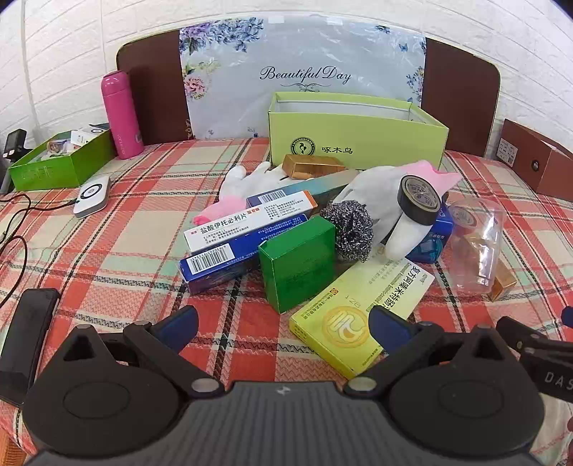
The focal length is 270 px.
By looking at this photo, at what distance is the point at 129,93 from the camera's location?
1.367 feet

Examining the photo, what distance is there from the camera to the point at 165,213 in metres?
0.318

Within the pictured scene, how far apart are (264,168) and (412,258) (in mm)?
228

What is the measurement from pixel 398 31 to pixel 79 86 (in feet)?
2.440

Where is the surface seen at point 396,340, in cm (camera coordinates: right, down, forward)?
(5.0, 4.3, 10.4)

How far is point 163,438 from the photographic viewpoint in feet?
0.128

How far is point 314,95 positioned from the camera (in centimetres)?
44.9

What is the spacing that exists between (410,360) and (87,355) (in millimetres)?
112

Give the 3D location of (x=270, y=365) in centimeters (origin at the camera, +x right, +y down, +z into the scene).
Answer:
(-0.9, 8.8, 17.7)

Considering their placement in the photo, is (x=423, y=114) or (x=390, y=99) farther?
(x=390, y=99)

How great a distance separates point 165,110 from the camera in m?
0.485

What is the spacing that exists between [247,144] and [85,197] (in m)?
0.305

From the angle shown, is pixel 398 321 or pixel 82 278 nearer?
pixel 398 321

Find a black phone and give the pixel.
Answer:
(25, 341)

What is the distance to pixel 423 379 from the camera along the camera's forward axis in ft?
0.185

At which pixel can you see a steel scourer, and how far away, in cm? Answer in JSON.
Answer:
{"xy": [347, 229], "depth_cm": 20.8}

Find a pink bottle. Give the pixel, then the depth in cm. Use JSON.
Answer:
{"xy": [120, 115], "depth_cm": 42.8}

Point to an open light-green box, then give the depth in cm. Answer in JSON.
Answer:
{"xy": [355, 138], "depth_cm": 35.5}

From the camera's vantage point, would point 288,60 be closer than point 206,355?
No

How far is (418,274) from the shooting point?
21.4 centimetres

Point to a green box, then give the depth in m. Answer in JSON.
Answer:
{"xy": [295, 264], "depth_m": 0.194}

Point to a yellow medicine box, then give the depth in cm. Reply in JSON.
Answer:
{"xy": [358, 315], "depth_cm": 18.6}

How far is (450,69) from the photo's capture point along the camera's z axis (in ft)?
1.250
